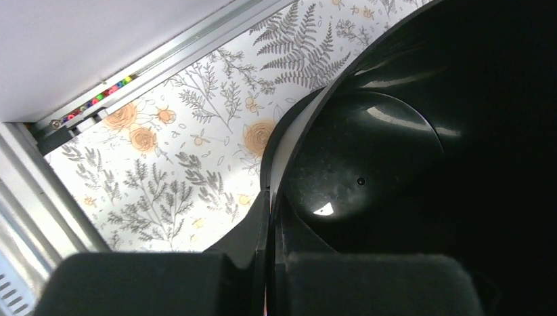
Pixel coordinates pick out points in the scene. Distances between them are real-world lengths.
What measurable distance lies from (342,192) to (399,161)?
0.053 m

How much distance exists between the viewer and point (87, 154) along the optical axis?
1.104ft

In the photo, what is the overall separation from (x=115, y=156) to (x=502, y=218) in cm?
37.8

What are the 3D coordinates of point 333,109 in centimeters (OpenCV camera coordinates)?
(4.1, -3.6, 21.9)

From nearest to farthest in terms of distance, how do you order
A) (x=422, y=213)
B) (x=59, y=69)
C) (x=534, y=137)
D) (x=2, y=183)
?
1. (x=534, y=137)
2. (x=422, y=213)
3. (x=59, y=69)
4. (x=2, y=183)

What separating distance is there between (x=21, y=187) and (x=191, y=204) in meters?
0.192

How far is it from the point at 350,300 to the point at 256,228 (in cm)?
6.6

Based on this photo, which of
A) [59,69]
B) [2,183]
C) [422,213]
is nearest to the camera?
[422,213]

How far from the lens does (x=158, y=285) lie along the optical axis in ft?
0.103

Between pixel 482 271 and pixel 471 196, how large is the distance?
0.053 metres

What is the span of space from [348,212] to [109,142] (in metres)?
0.282

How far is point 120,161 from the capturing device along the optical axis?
1.116 feet

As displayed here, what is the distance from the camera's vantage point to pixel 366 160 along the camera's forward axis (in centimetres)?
22.8

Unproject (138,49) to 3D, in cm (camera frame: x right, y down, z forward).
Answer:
(-16.9, -13.0, 34.9)

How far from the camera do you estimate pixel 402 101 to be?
225 millimetres

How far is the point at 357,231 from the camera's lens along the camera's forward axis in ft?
0.724

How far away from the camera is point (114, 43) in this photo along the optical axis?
31.3 cm

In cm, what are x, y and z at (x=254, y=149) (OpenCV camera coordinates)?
(-2.9, -1.0, 35.4)

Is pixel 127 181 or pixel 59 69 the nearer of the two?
pixel 59 69

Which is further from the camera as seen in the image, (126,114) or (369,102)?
(126,114)

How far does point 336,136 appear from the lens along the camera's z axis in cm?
22.2

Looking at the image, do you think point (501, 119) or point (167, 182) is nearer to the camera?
point (501, 119)

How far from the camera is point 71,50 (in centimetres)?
28.1
